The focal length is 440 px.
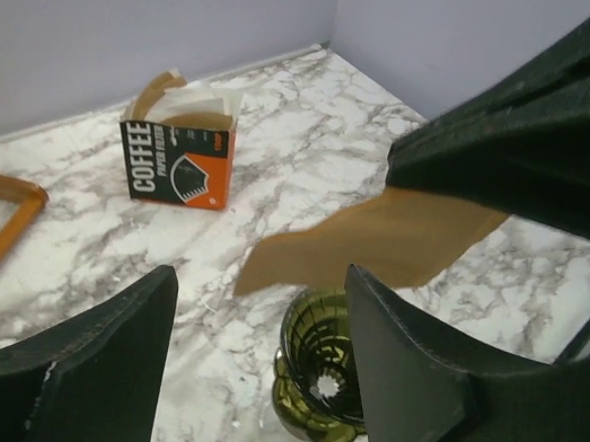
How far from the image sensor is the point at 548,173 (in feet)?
0.470

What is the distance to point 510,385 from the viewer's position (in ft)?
0.150

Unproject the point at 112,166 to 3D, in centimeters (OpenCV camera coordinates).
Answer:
(-27.2, -8.1, 64.7)

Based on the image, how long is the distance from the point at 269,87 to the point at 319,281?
700mm

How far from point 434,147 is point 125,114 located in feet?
1.534

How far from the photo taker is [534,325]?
0.597m

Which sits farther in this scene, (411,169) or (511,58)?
(511,58)

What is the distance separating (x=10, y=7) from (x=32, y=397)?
654 millimetres

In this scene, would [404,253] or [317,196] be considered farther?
[317,196]

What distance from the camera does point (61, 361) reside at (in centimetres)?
7.1

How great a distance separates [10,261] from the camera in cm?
52.0

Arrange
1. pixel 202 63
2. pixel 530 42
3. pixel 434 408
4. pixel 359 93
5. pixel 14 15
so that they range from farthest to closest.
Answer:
pixel 359 93, pixel 202 63, pixel 530 42, pixel 14 15, pixel 434 408

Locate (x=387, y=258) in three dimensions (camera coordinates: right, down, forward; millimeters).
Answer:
(40, 16, 191)

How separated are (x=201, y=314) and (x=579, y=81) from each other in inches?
18.20

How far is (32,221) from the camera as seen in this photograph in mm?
560

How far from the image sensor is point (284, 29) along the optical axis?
903mm

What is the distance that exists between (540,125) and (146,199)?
556 mm

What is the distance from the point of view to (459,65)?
2.669 ft

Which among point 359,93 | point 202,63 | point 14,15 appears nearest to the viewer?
point 14,15

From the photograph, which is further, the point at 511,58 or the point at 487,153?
the point at 511,58

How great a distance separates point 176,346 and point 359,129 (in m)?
0.510

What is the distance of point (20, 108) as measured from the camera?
2.115ft

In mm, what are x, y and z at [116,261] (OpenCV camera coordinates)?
(-223, 50, 546)
